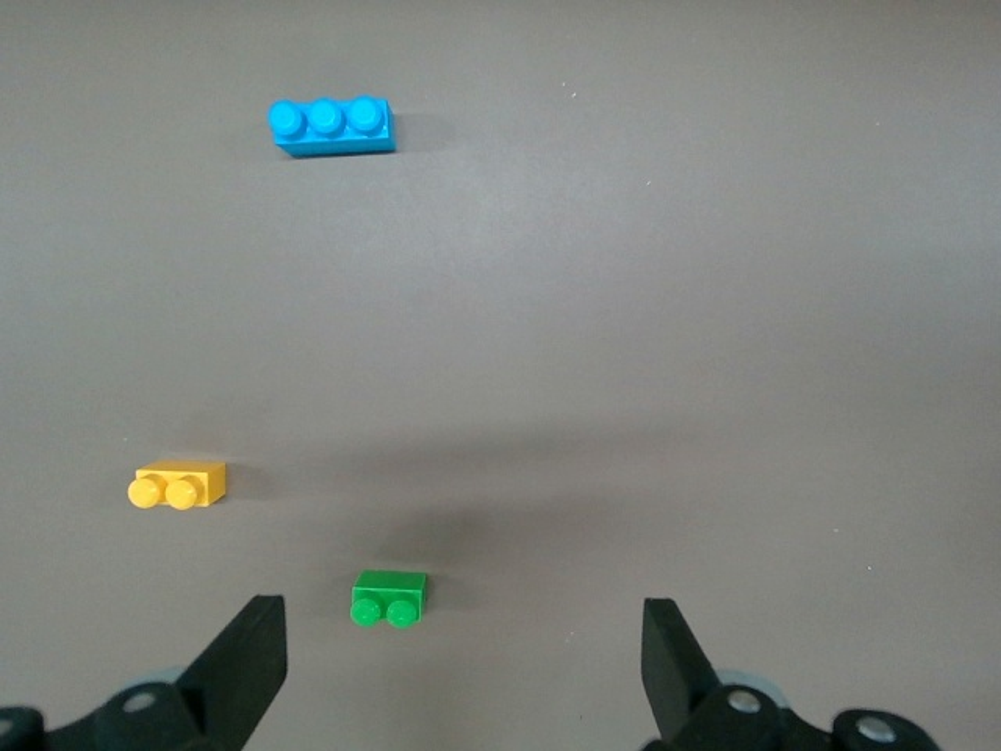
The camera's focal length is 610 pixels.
gripper opening for the green brick near column 383, row 595: 64 mm.
camera range to the yellow block near column 179, row 484: 515 mm.
